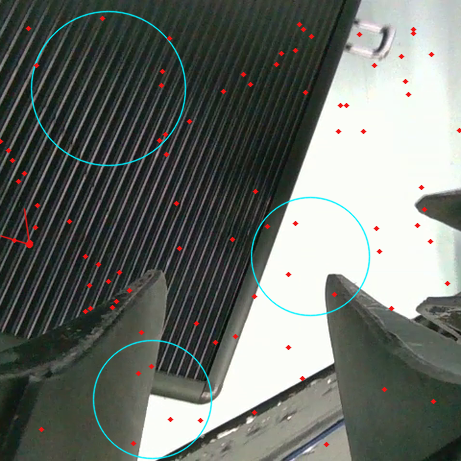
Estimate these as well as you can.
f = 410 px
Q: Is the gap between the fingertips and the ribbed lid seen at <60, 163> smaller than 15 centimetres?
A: yep
